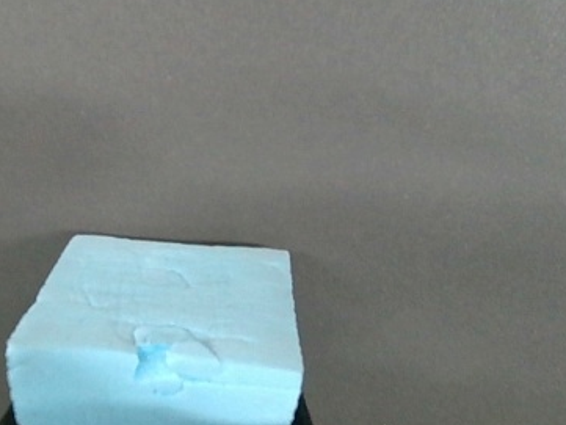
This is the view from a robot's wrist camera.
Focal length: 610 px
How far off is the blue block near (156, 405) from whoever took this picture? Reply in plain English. About 12.1 centimeters.
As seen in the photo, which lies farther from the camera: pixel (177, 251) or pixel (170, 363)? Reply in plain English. I'd go with pixel (177, 251).
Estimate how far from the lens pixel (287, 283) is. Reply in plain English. 15.3 centimeters from the camera.
